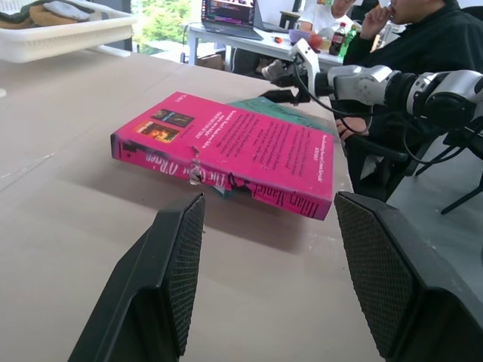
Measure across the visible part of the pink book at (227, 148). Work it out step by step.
Real size: about 22.1 cm
Opposite edges: (132, 120), (332, 179)
Size in the image = sqrt((332 - 132)^2 + (179 - 120)^2) = 209 px
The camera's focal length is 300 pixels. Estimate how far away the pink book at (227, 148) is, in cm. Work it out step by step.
Depth = focal length * real size / size in the image = 300 * 22.1 / 209 = 31.7 cm
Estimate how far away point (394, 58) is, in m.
0.905
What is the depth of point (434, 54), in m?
0.862
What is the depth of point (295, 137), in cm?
36.0
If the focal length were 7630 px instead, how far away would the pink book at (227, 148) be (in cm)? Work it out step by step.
Depth = focal length * real size / size in the image = 7630 * 22.1 / 209 = 806.8 cm
